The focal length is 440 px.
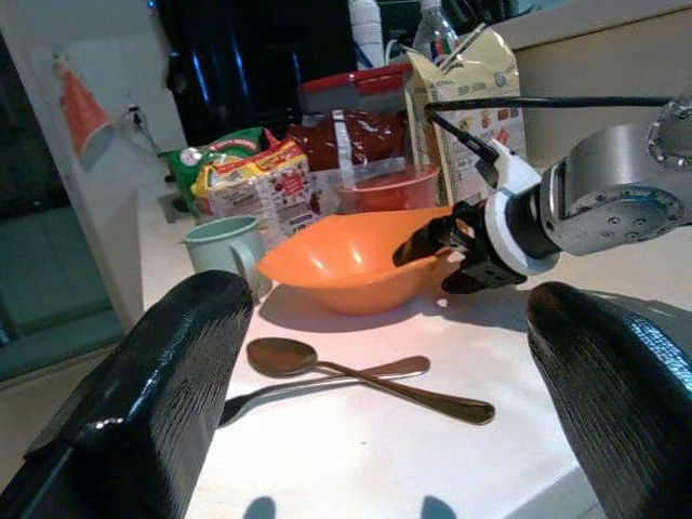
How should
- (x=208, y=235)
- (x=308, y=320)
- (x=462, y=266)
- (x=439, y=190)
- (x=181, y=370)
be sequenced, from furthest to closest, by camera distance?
1. (x=439, y=190)
2. (x=208, y=235)
3. (x=308, y=320)
4. (x=462, y=266)
5. (x=181, y=370)

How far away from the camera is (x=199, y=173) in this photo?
554 millimetres

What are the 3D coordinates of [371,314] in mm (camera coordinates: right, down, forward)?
(17, 48, 384)

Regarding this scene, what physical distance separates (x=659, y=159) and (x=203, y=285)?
0.231 metres

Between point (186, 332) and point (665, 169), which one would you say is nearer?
point (186, 332)

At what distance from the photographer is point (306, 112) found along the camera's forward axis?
675mm

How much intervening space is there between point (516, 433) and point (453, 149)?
0.397m

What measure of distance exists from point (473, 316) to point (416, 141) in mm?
315

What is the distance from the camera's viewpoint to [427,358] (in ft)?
1.017

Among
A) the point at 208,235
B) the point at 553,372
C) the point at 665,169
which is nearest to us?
the point at 553,372

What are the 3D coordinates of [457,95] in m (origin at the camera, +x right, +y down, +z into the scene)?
(0.131, -0.201, 0.538)

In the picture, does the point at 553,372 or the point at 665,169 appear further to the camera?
the point at 665,169

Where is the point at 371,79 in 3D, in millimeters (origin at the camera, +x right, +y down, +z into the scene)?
(30, -268, 651)

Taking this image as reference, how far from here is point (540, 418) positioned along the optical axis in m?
0.238

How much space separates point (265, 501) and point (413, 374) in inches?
4.79

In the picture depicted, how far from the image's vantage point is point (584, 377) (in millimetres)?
78

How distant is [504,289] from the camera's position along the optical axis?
0.384 meters

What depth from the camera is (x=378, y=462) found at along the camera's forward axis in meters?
0.232

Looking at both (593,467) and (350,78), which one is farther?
(350,78)

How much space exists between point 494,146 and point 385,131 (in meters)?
0.294

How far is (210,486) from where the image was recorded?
0.238 m

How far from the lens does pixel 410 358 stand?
314 mm

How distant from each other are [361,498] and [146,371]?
18.4cm
